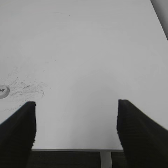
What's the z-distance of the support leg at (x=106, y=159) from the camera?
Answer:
96 cm
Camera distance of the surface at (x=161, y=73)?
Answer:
44 cm
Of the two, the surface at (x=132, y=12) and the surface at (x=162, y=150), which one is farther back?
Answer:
the surface at (x=132, y=12)
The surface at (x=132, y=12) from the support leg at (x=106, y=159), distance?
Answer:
75 cm
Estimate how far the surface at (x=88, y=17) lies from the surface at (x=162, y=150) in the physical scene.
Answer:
56 cm
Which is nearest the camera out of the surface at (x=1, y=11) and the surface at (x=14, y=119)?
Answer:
the surface at (x=14, y=119)
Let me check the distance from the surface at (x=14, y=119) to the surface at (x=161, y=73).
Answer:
42 cm
